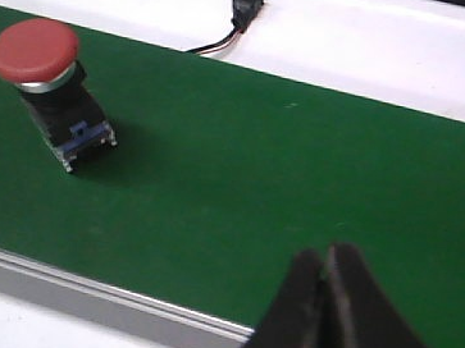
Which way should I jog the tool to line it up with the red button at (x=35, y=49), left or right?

left

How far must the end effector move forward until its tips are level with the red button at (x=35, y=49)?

169 mm

